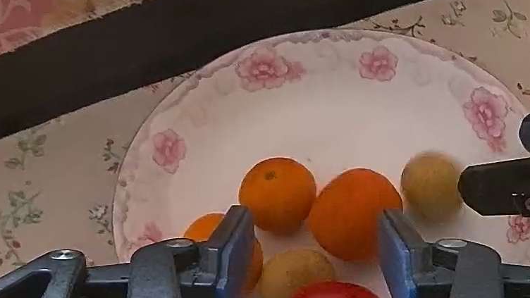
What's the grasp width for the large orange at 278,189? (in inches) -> 1.2 inches
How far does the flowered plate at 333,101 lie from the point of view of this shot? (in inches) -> 10.4 inches
